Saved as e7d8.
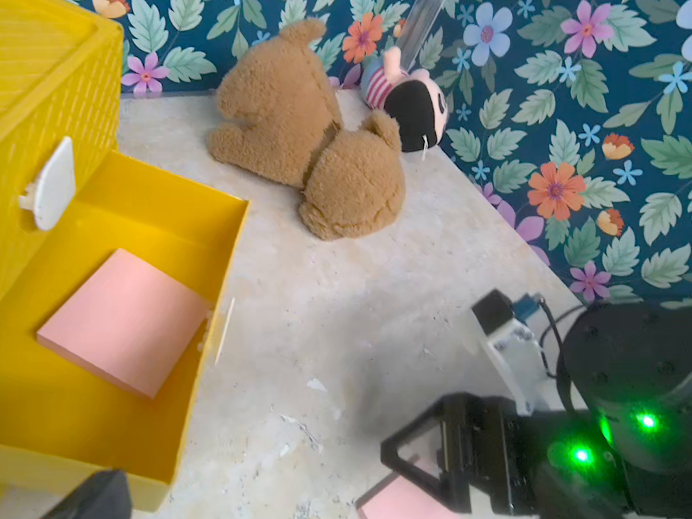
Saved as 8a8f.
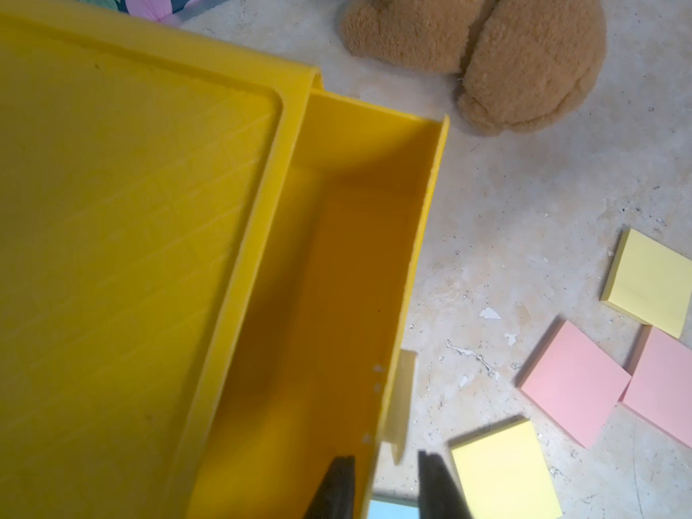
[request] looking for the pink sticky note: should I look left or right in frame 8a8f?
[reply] right
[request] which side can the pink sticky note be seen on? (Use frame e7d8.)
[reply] left
